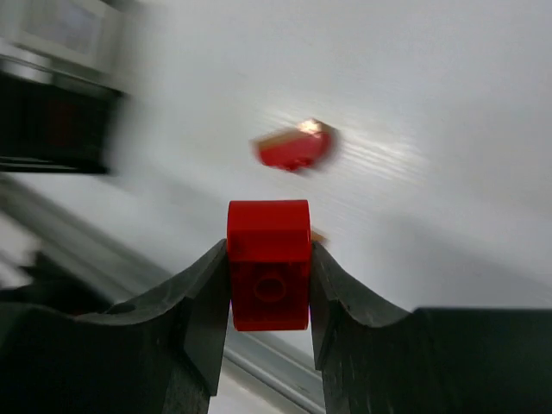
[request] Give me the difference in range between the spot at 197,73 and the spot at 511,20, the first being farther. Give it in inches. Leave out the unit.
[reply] 5.2
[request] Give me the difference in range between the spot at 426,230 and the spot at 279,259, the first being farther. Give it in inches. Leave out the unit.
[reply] 5.8
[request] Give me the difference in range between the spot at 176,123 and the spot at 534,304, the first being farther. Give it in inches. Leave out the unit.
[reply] 5.9
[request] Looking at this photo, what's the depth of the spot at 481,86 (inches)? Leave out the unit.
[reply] 9.9
